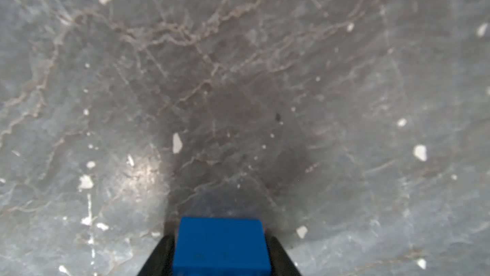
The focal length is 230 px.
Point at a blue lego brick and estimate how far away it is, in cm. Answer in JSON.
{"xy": [221, 262], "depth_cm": 7.3}
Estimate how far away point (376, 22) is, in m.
0.064
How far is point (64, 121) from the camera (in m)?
0.074
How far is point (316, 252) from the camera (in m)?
0.099
